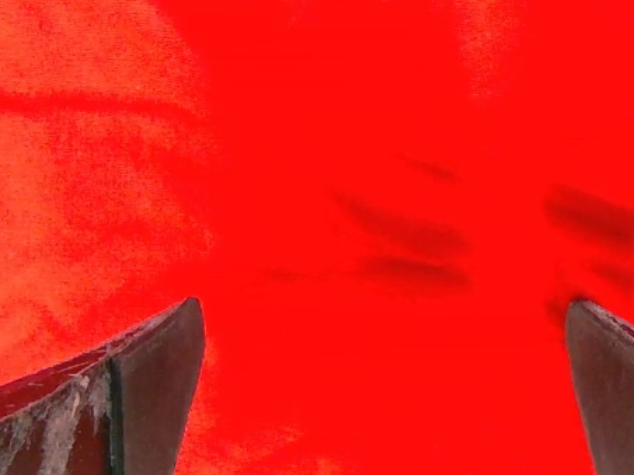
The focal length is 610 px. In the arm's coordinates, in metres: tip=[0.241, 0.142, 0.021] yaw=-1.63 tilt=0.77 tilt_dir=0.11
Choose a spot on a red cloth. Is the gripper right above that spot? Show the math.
Red cloth: at (385, 115)
Spot straight below the gripper: (390, 306)
Gap right in the image ≈ -0.001 m
Gap up in the image ≈ 0.048 m
Image right, in the arm's axes = (cos(yaw), sin(yaw)) = (cos(-1.63), sin(-1.63)) = (-0.059, -0.998)
Image up, in the arm's axes = (-sin(yaw), cos(yaw)) = (0.998, -0.059)
Move = gap right × image right + gap up × image up = -0.001 × (-0.059, -0.998) + 0.048 × (0.998, -0.059) = (0.048, -0.002) m
Goal = tip + move = (0.241, 0.142) + (0.048, -0.002) = (0.289, 0.140) m
Distance to move = √(0.048² + (-0.002)²) = 0.048 m
Lined up (within 0.02 m)? 0.048 ≥ 0.02, so no
